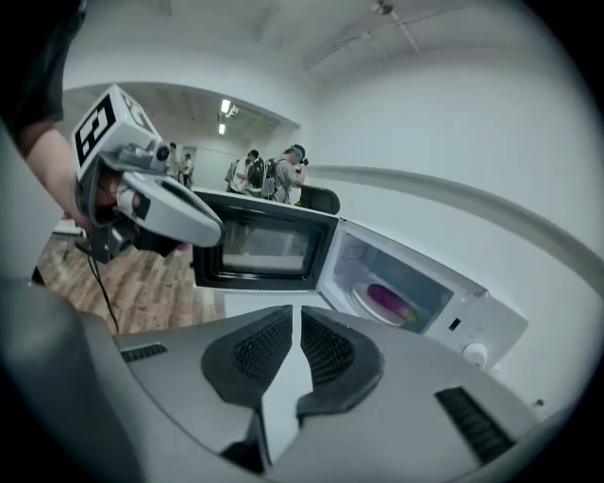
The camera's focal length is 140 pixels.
What's the range from the camera to the surface at (262, 190)? Give it in millimetres.
=> 1514 mm
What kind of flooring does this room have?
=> Wood-look planks
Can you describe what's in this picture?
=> A fisheye view from a gripper shows an open white microwave with a purple, eggplant-like item inside, a second handheld gripper with a black-and-white marker on the left, and several people in the background.
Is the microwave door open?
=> Yes, the microwave door is swung wide open.
depth from camera for the surface at (414, 265)
Give it in millimetres.
=> 213 mm
Between the purple eggplant at (390, 300) and the surface at (342, 157), which is further from where the shot was taken?
=> the surface at (342, 157)
